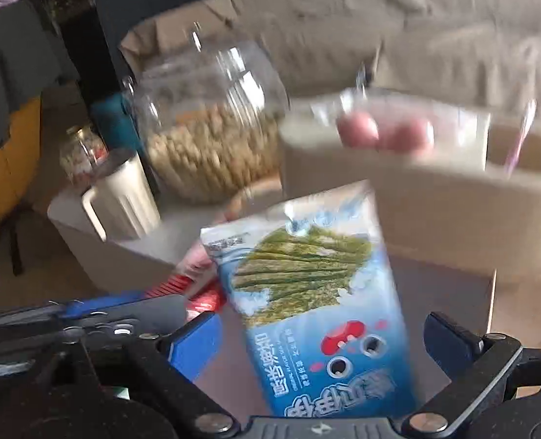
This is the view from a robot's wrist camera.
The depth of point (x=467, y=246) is 0.219 m.
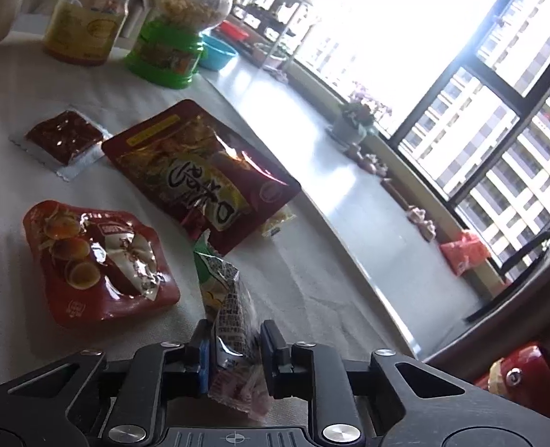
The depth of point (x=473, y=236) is 2.302 m.
